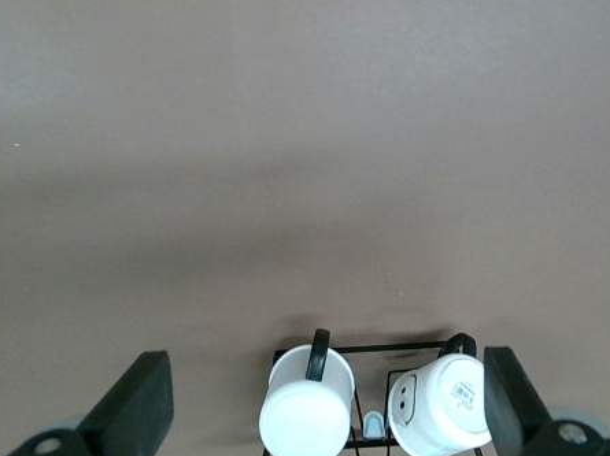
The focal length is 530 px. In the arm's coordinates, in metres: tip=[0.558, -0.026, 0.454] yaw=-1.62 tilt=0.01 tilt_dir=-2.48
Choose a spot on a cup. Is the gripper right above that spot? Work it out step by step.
Cup: pixel (307, 406)
Where the gripper would land: (347, 167)
Error right in the picture ≈ -0.040 m
Error up in the picture ≈ -0.206 m
Picture right, in the arm's axes = (cos(yaw), sin(yaw)) = (cos(-1.62), sin(-1.62)) = (-0.049, -0.999)
Picture up, in the arm's axes = (-sin(yaw), cos(yaw)) = (0.999, -0.049)
Move = error right * picture right + error up * picture up = -0.040 * (-0.049, -0.999) + (-0.206) * (0.999, -0.049) = (-0.204, 0.050) m
Goal = tip + move = (0.558, -0.026) + (-0.204, 0.050) = (0.354, 0.024) m
Distance to move = sqrt((-0.204)^2 + 0.050^2) = 0.210 m
Lined up (within 0.02 m)? 0.210 >= 0.02, so no
